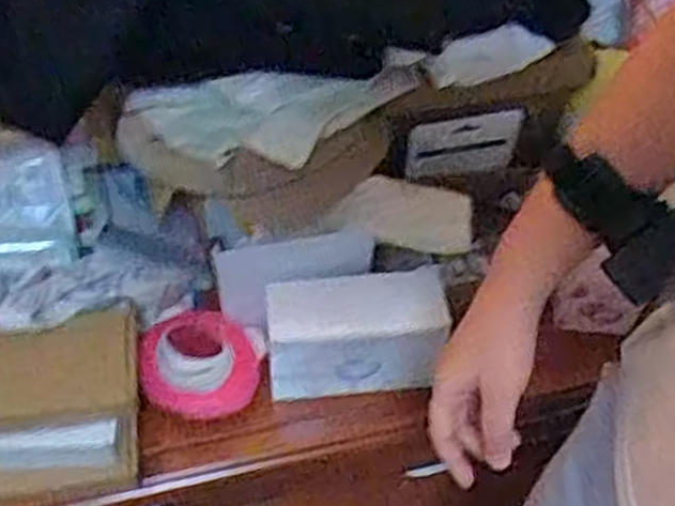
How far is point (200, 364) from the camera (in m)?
0.734
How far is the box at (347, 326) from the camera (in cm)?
77.2
